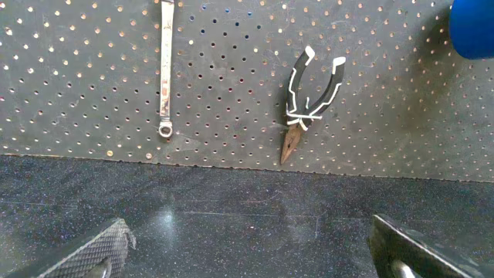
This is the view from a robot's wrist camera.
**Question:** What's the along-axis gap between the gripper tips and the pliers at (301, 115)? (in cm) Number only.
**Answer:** 21.9

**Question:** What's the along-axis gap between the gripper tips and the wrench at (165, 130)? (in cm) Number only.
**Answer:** 23.0

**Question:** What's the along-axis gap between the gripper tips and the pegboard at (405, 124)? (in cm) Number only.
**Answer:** 28.1

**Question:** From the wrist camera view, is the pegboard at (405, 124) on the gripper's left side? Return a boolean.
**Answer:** False

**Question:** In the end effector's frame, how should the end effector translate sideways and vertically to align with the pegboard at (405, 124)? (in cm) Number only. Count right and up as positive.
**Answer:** [+22.3, -6.9]

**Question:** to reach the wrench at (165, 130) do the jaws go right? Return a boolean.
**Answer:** False

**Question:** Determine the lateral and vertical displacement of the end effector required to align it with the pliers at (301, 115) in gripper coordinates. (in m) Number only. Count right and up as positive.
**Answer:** [+0.058, -0.035]

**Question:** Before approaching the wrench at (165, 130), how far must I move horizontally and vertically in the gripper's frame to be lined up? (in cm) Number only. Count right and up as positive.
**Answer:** [-11.8, -6.6]

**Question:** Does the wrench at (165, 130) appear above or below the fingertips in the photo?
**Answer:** Above

